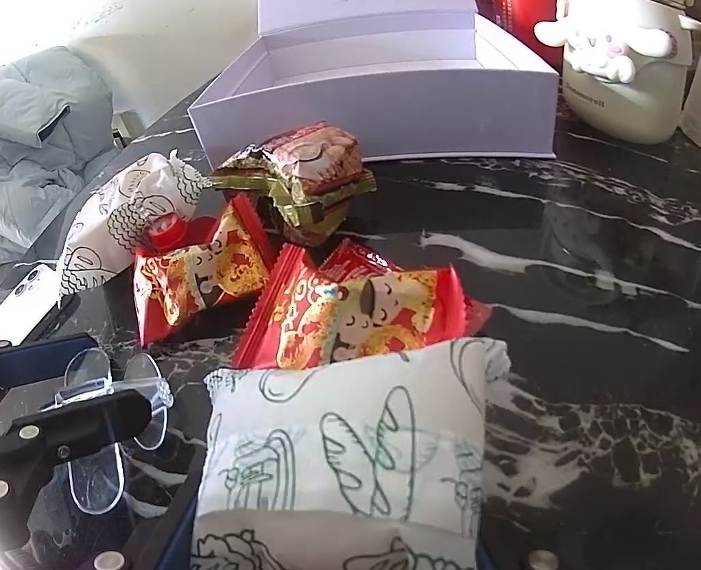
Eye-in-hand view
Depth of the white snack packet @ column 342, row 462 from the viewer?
8 cm
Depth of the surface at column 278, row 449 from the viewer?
8 cm
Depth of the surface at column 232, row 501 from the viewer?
8 cm
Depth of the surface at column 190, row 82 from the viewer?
78 cm
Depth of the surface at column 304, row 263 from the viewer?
16 cm
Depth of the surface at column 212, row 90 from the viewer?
27 cm
